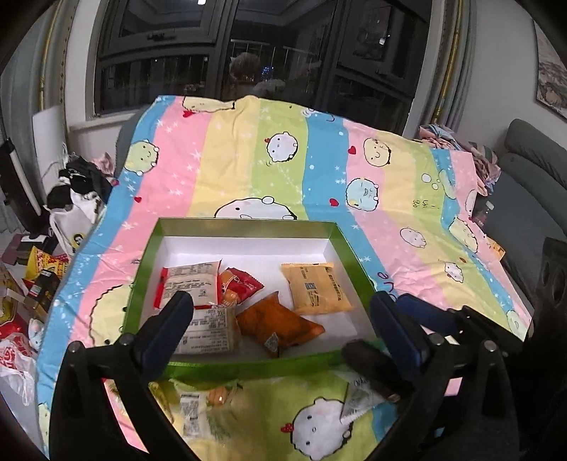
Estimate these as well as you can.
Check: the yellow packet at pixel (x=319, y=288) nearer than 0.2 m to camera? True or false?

False.

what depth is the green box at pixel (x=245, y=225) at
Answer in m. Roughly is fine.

Approximately 0.31 m.

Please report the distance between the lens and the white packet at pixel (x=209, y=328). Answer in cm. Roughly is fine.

The camera is 21 cm from the white packet at pixel (x=209, y=328).

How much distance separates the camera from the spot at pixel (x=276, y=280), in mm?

Estimated at 321 mm.

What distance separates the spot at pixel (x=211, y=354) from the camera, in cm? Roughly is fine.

It's about 19 cm away.

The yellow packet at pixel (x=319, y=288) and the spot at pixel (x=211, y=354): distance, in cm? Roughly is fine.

Straight line: 16 cm.

